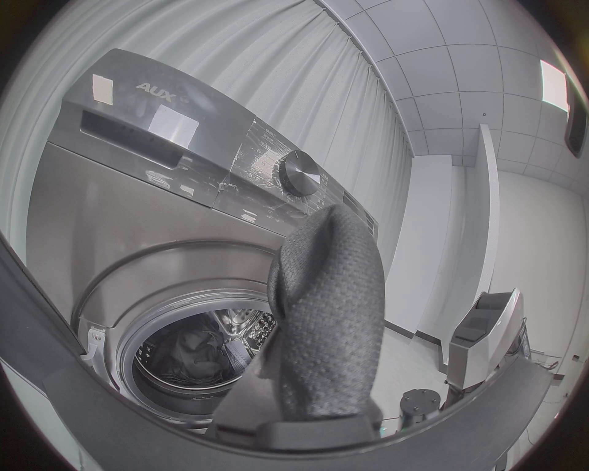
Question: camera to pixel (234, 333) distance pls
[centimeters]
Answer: About 52.4 centimeters.

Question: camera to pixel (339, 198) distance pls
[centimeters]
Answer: About 27.0 centimeters.

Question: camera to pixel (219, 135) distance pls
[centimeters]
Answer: About 13.5 centimeters.

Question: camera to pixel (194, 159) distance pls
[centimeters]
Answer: About 12.5 centimeters.

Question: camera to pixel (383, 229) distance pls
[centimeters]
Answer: About 170.4 centimeters.

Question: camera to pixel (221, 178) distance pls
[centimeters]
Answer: About 14.5 centimeters.

